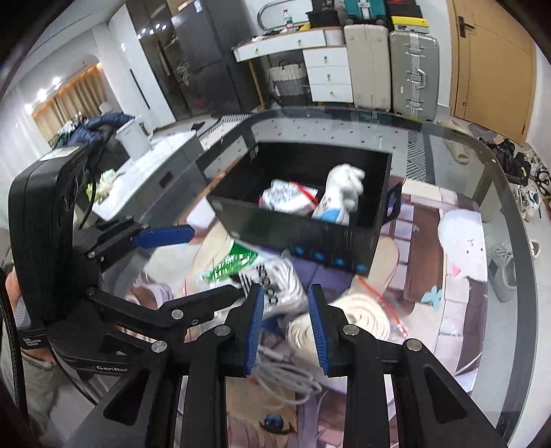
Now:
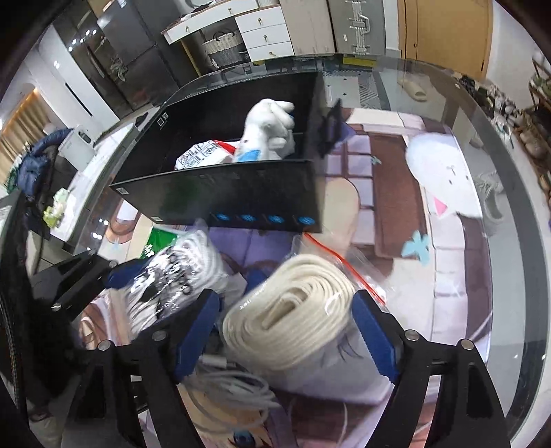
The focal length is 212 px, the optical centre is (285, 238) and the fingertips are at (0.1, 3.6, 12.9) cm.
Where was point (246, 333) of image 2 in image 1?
[306, 338]
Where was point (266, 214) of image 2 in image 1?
[333, 257]
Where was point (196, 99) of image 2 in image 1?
[285, 145]
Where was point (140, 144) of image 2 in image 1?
[233, 170]
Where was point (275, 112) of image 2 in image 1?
[352, 179]
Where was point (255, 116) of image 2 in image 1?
[337, 179]
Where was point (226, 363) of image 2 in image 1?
[282, 357]
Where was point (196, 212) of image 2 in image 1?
[277, 240]
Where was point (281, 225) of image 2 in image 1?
[341, 266]
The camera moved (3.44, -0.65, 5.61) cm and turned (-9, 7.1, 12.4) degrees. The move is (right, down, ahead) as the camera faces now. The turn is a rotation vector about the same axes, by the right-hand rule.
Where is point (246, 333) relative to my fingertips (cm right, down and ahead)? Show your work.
In image 1: (306, 338)
Lens distortion: too large to triangulate
Depth ~ 11.6 cm
Right of the camera ~ -2.4 cm
Down from the camera ~ 5.7 cm
Offset = (right, down, depth) - fingertips = (-2.4, 5.7, 11.6) - (0.1, 3.6, 12.9) = (-2.5, 2.1, -1.3) cm
Would closing now pinch that exact spot? maybe
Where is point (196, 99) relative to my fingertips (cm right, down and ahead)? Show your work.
In image 1: (285, 145)
Lens distortion: too large to triangulate
Depth ~ 16.7 cm
Right of the camera ~ -9.1 cm
Down from the camera ~ -14.1 cm
Offset = (right, down, depth) - fingertips = (-9.1, -14.1, 16.7) - (0.1, 3.6, 12.9) = (-9.2, -17.7, 3.8) cm
Would closing now pinch that exact spot? no
